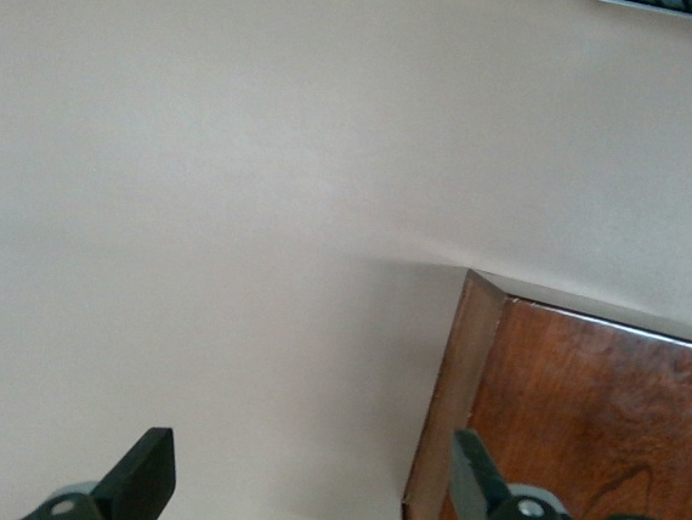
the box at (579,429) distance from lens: 407 millimetres.
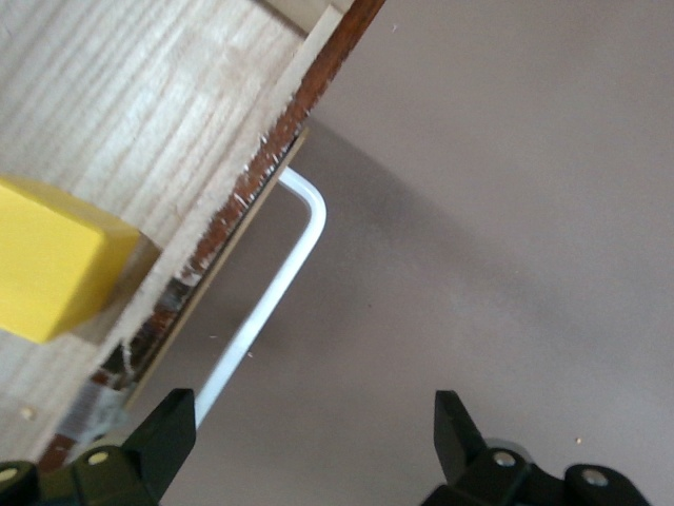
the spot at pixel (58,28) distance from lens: 187 millimetres.
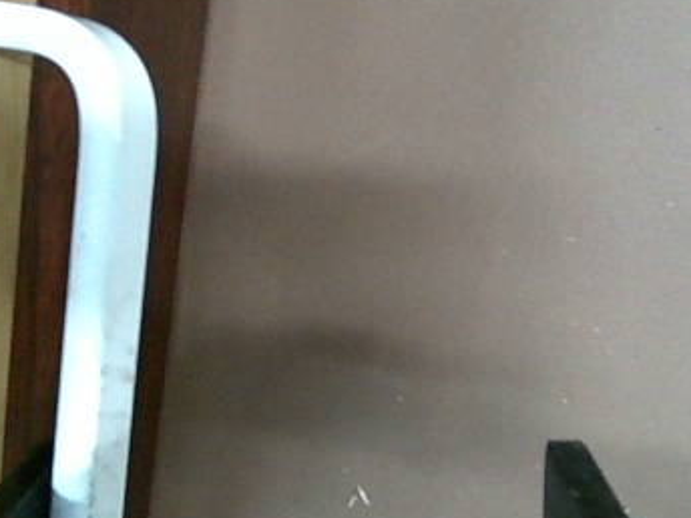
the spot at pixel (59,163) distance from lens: 174 millimetres.
